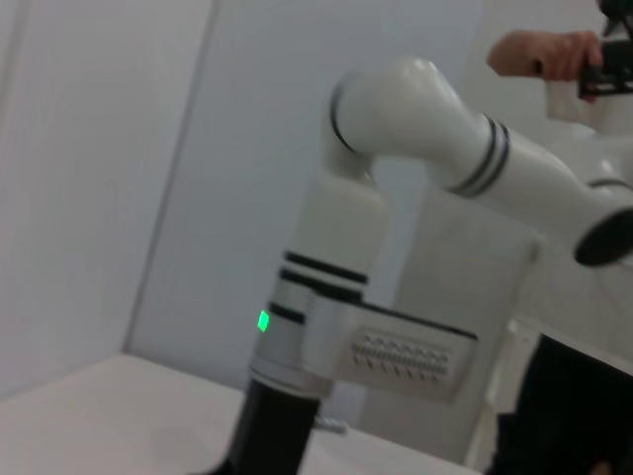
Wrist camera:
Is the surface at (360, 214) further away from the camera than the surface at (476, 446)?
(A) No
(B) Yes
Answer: A
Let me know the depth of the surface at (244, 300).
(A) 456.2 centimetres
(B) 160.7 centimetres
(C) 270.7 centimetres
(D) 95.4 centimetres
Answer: D
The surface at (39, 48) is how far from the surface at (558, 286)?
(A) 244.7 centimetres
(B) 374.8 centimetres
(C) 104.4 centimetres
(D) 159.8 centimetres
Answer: D
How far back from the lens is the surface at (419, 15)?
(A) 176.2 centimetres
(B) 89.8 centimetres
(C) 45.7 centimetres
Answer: B
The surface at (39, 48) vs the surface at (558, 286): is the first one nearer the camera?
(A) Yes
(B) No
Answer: A
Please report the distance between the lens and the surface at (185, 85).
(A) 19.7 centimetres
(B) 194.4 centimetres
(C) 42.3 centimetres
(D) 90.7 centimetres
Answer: D
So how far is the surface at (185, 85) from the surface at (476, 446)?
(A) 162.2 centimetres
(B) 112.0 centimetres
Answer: A
